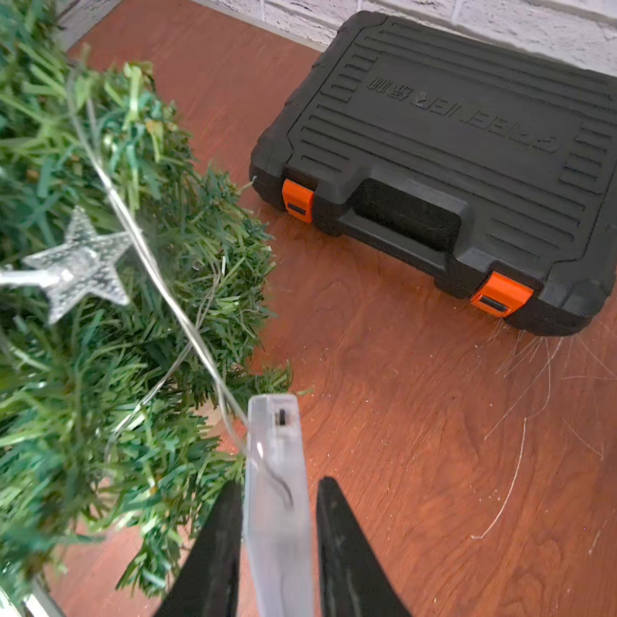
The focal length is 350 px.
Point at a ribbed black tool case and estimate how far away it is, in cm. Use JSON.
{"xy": [468, 152], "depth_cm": 33.9}
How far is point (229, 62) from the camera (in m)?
0.535
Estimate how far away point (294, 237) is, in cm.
41.7
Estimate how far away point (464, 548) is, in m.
0.300
